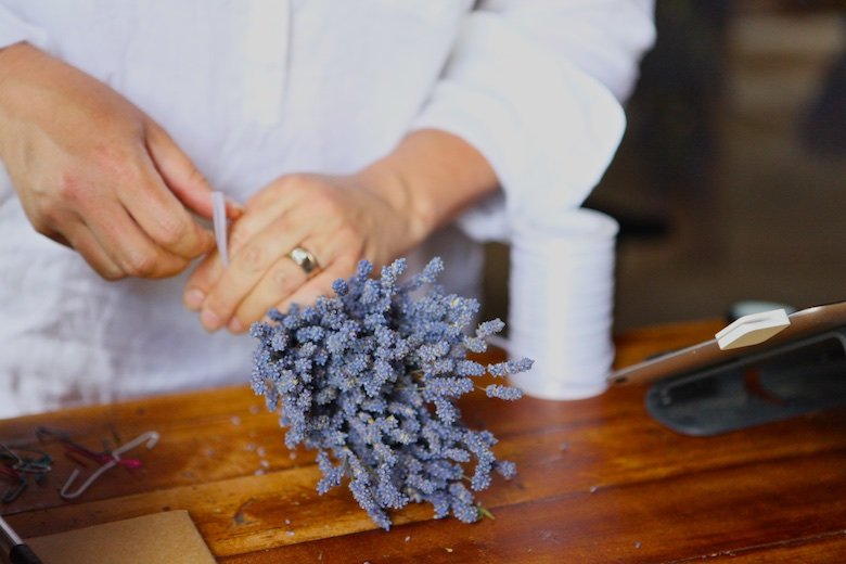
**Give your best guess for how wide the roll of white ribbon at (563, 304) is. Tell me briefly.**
Just about 8 centimeters.

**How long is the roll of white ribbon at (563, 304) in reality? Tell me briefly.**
14 centimeters.

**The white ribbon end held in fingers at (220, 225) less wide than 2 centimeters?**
yes

